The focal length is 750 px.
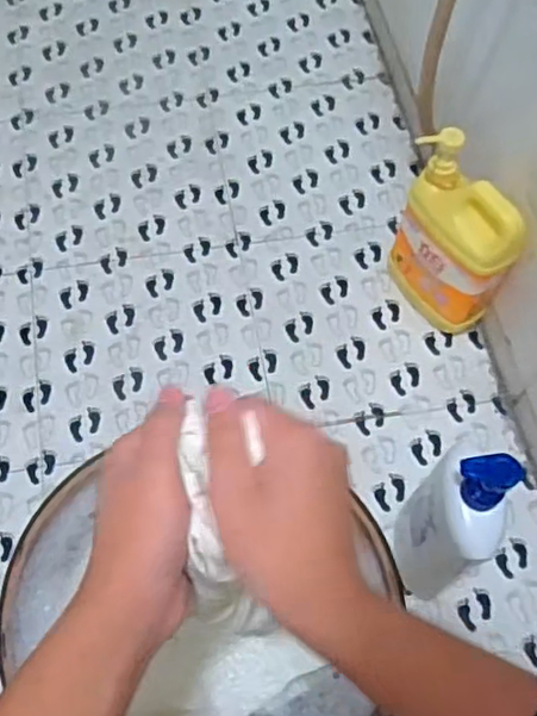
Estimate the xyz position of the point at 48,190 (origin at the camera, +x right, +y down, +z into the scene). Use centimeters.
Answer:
(-33.9, -25.7, 113.7)

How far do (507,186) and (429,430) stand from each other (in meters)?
0.309

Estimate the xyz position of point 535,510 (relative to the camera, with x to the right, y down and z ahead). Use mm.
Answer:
(326, 189, 936)

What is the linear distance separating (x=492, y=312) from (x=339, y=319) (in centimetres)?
20.0

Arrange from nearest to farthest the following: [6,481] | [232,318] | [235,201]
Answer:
[6,481]
[232,318]
[235,201]

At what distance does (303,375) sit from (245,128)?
0.452 metres

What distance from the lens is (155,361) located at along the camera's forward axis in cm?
99.8

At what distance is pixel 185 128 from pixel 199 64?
14.1cm

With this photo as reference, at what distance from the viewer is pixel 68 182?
3.745 ft

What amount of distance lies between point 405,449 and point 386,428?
37mm

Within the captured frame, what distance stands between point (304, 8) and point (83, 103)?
433 millimetres

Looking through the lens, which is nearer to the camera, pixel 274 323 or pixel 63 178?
pixel 274 323

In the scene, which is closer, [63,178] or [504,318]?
[504,318]

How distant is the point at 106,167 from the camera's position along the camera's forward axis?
45.78 inches

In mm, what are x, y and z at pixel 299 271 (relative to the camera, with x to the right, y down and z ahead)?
(42, -123, 1087)

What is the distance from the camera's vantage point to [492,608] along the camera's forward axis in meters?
0.876

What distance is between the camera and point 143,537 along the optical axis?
1.159 ft

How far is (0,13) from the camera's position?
4.315 ft

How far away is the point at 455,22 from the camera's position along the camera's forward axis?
973mm

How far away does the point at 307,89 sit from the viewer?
1263 mm

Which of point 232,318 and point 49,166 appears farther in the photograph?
point 49,166

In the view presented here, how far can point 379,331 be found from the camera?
104.5 centimetres

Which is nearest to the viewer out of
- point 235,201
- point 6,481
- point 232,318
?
point 6,481
